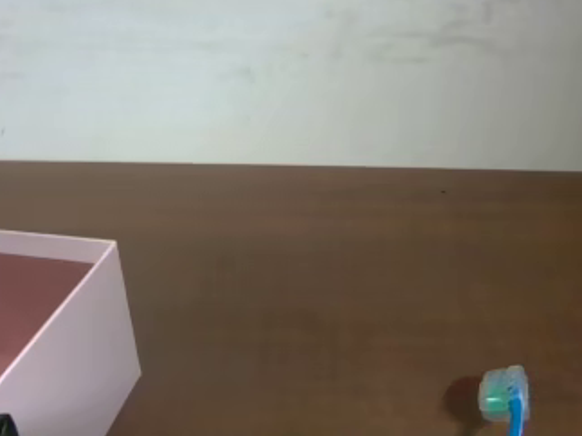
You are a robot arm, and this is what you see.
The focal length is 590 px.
Can you measure point (272, 215) to point (195, 121) in millimetres? Number only. Answer: 154
Can you measure point (186, 206) to point (397, 391) in millimetres? Number only. Answer: 291
Can you measure point (418, 424) to point (546, 253) in millimetres? Number only. Answer: 227
I'd like the distance from the camera to point (397, 391). Report lengths in millimetres. Number only. Answer: 335
How far does point (195, 121) lie from the point of view of this shot in millimetres? Number only. Answer: 618
